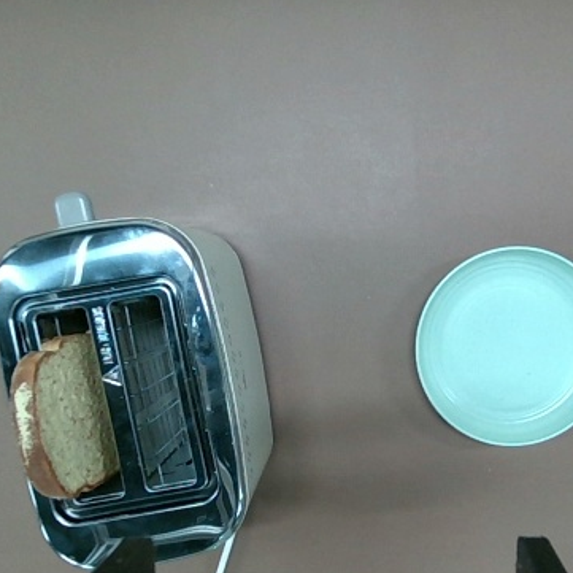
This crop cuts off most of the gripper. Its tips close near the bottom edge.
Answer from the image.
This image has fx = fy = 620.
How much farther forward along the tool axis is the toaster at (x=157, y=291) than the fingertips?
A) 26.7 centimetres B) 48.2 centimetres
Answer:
A
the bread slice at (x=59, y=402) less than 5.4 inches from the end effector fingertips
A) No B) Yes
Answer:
A
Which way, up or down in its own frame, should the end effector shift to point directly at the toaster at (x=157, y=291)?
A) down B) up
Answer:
B
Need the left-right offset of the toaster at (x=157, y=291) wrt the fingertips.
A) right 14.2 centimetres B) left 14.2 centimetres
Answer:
B
